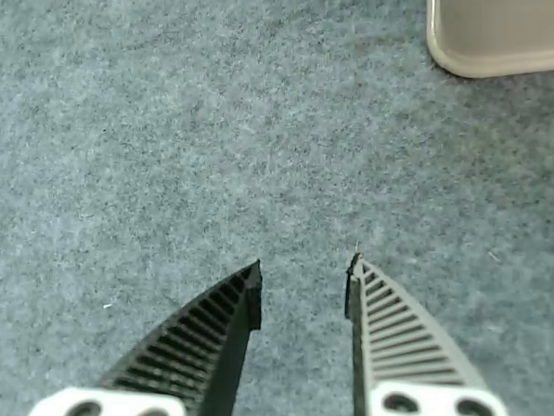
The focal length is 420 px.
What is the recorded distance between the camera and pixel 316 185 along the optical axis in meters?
0.15

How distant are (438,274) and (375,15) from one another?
0.10 m

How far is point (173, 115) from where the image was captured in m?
0.18

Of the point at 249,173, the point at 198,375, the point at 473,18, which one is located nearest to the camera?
the point at 198,375

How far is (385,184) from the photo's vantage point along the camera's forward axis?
14.6 cm

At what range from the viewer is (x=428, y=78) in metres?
0.15

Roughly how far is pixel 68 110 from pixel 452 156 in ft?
0.57

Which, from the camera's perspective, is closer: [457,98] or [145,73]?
[457,98]

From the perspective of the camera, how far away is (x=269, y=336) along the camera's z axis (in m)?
0.15

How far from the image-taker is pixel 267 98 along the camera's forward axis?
0.17 meters

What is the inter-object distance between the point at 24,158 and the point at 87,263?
0.07 metres

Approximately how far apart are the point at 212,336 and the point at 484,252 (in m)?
0.09

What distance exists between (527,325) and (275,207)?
88mm

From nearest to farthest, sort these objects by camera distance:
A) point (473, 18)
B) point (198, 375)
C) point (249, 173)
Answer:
point (198, 375)
point (473, 18)
point (249, 173)

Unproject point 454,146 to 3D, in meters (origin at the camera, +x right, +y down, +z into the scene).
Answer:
(0.059, -0.021, 0.141)

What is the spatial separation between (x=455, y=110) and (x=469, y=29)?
2.7 cm

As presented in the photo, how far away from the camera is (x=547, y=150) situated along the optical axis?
13.2 centimetres

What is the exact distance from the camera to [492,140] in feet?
0.45

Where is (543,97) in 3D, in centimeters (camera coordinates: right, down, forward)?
(8.6, -3.5, 13.6)

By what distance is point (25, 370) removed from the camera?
17.8 centimetres

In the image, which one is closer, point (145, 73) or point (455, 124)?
point (455, 124)

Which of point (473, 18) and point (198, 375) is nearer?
point (198, 375)

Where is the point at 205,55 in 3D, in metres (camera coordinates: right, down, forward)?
(-0.031, -0.066, 0.183)
